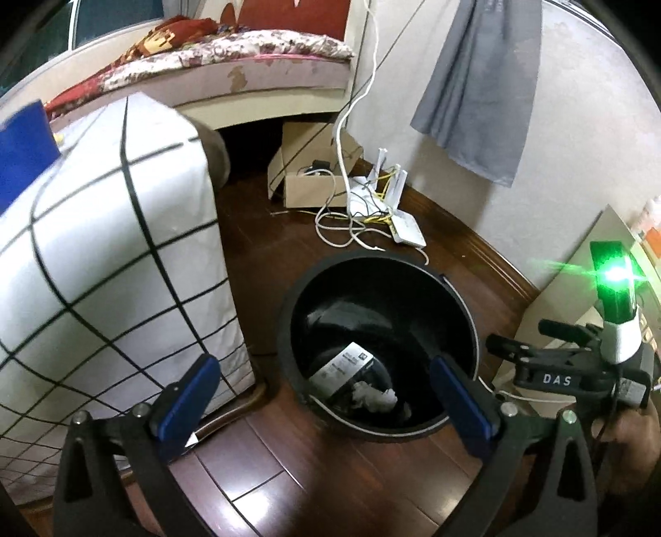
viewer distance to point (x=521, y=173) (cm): 49.4
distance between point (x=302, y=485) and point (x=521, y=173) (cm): 89.2
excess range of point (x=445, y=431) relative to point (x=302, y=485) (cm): 7.8
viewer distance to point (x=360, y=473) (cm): 34.7
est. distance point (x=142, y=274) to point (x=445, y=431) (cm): 54.9
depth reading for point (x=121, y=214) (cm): 6.7
